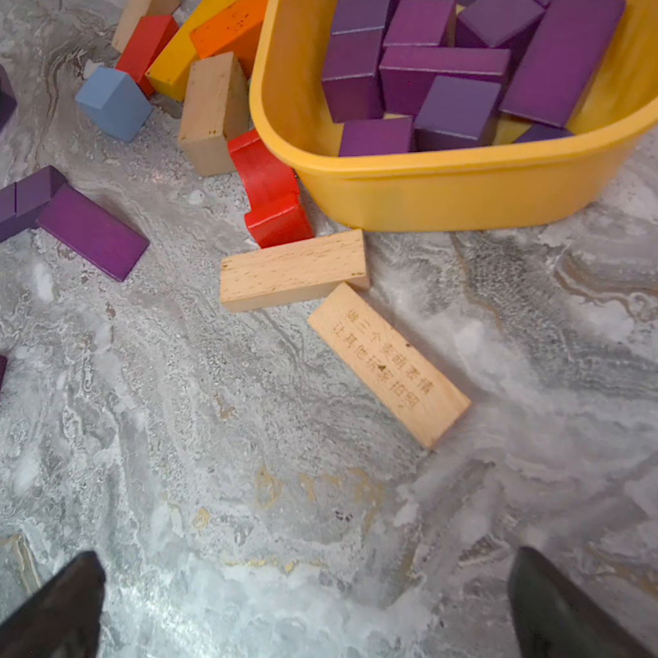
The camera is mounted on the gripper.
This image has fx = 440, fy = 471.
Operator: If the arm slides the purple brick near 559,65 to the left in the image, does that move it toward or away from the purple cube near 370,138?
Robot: toward
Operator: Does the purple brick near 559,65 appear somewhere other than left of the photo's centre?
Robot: yes
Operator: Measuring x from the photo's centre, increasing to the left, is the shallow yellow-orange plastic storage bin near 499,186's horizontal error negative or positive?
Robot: negative
